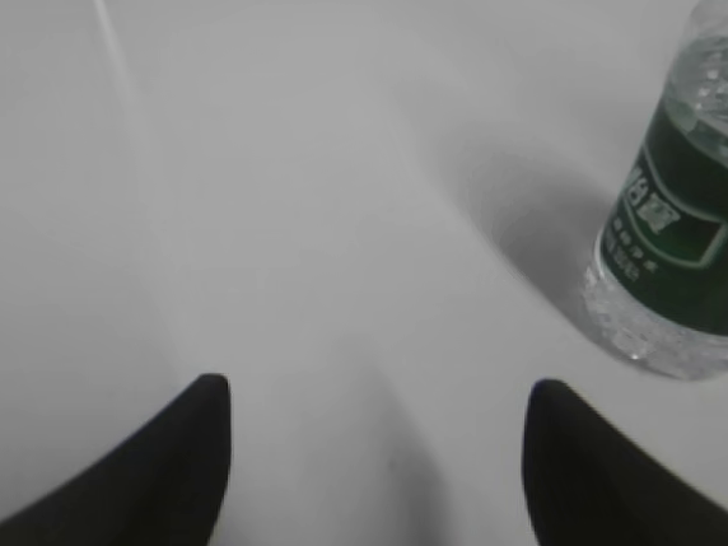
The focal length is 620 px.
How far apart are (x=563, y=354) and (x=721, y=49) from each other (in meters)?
0.096

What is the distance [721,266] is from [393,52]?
0.719 ft

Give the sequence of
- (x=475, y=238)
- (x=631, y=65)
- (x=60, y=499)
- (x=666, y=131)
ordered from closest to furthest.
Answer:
(x=60, y=499) < (x=666, y=131) < (x=475, y=238) < (x=631, y=65)

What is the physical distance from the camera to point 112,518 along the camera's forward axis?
2.95 inches

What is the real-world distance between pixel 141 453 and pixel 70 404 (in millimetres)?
98

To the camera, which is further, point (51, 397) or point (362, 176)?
point (362, 176)

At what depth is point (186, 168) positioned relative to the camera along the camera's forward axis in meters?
0.245

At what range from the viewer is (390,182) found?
24.3cm

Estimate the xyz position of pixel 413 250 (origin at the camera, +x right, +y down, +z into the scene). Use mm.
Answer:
(17, -8, 218)

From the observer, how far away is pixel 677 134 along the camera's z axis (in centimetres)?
13.1

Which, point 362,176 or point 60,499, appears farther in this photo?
point 362,176

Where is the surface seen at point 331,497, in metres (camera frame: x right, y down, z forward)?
(-0.008, 0.055, 0.159)

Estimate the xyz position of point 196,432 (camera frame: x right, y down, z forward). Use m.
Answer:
(-0.026, 0.024, 0.099)

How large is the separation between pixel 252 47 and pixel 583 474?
277 mm

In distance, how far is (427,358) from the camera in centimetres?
18.7

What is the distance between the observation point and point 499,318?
0.198 metres

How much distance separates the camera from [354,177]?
0.801 ft

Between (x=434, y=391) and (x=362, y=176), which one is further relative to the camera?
(x=362, y=176)

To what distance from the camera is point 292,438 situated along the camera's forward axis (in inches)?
6.64

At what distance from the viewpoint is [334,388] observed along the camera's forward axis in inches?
7.05

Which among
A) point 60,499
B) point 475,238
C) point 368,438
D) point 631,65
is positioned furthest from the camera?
point 631,65

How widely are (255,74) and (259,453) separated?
7.62 inches

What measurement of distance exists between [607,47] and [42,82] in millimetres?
278
